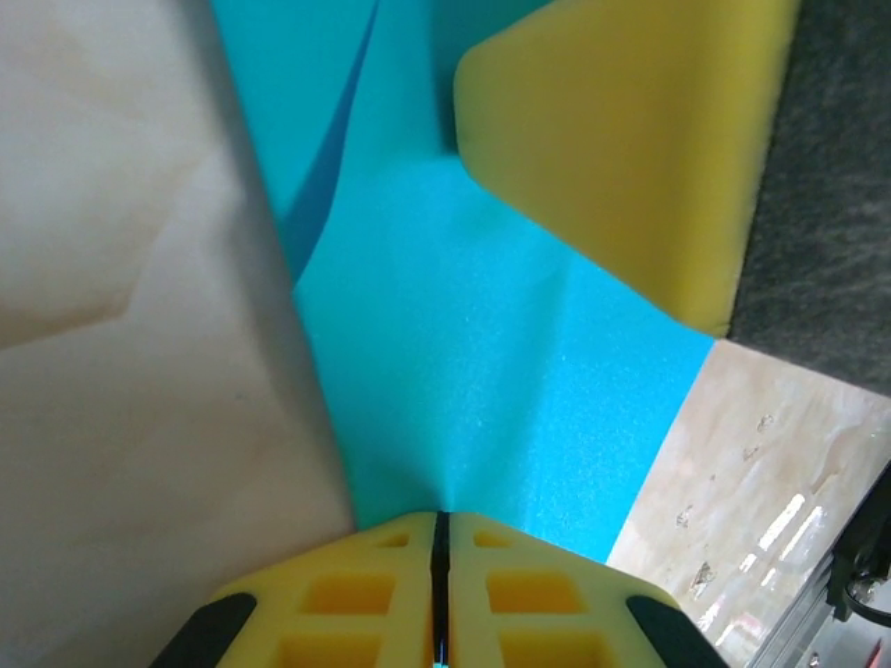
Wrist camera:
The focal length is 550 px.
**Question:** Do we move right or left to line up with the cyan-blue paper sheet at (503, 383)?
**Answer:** Right.

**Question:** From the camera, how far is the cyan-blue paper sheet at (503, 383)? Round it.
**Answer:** The cyan-blue paper sheet at (503, 383) sits about 4 inches away.

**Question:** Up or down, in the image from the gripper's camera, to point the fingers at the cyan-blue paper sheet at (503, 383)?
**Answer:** It's up.

